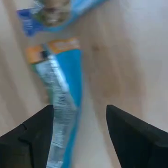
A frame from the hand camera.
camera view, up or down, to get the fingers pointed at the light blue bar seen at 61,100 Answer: Up
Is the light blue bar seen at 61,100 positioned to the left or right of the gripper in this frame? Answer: Left
